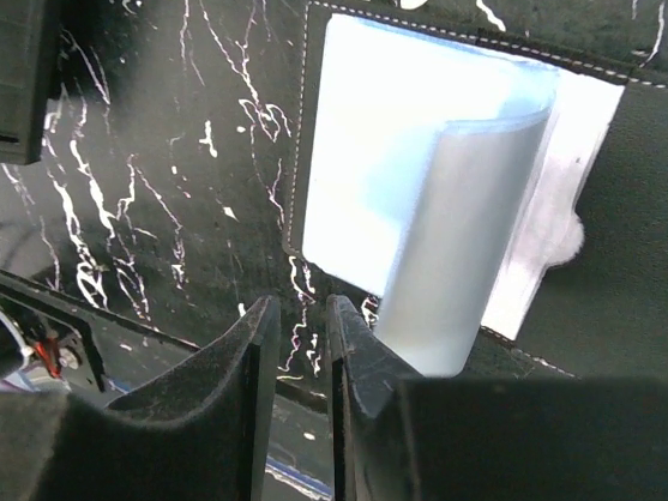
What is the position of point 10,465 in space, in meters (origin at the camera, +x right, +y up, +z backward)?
(-0.020, -0.013, -0.032)

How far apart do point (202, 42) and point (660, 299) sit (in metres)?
0.18

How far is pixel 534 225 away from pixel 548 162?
23 mm

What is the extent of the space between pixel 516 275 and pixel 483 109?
5.9 centimetres

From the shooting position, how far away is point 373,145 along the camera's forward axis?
0.17 meters

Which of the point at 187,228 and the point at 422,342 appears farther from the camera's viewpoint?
the point at 187,228

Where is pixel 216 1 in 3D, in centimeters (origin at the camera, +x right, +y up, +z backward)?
(-4.4, 9.2, -19.1)

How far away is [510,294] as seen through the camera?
0.599ft

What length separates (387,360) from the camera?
9.6 centimetres

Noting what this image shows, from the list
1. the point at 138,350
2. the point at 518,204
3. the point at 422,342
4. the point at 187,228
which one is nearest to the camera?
the point at 518,204

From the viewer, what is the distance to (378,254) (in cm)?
19.4

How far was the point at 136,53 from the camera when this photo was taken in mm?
223

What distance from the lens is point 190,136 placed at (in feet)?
0.75

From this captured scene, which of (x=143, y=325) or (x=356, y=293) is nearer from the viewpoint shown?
(x=356, y=293)

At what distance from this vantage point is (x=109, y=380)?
1.301 feet

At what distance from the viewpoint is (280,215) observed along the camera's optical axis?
0.23 metres

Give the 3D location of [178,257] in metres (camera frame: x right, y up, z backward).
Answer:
(-0.083, -0.004, -0.276)

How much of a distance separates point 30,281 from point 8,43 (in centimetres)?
23.6

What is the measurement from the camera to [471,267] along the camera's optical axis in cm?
16.4

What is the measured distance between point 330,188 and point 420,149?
0.128 ft

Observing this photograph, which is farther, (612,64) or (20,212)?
(20,212)

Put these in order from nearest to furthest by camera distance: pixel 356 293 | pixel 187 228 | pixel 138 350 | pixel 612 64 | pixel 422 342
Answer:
pixel 612 64 → pixel 422 342 → pixel 356 293 → pixel 187 228 → pixel 138 350

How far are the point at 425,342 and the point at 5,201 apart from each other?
1.016 feet
